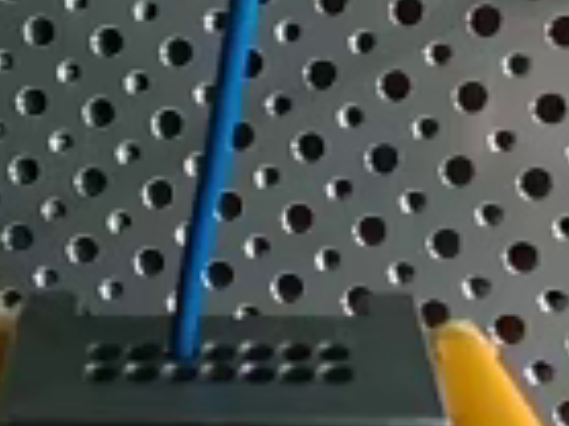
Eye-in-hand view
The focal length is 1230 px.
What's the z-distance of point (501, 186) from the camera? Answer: Roughly 33 cm
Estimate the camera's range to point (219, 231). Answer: Roughly 34 cm
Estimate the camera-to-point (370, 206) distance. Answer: Roughly 34 cm
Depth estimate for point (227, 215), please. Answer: Roughly 35 cm
